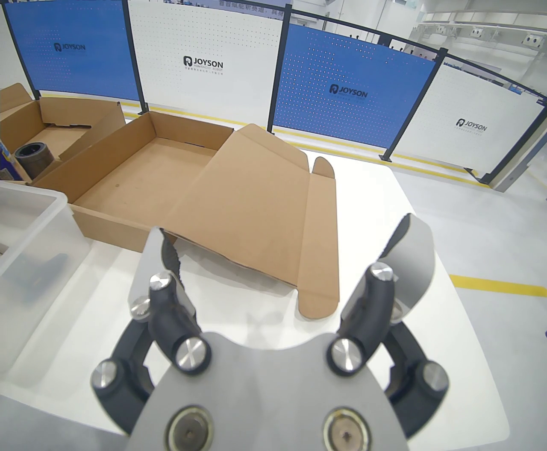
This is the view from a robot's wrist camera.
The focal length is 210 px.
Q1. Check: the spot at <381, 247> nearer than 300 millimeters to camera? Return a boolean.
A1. false

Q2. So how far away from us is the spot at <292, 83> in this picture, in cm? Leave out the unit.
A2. 205.4

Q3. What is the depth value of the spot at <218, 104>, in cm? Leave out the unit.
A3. 226.8

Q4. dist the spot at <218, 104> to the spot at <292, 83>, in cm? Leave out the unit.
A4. 84.8

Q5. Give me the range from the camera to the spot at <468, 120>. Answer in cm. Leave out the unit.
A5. 207.8

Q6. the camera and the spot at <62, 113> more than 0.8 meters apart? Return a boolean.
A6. false

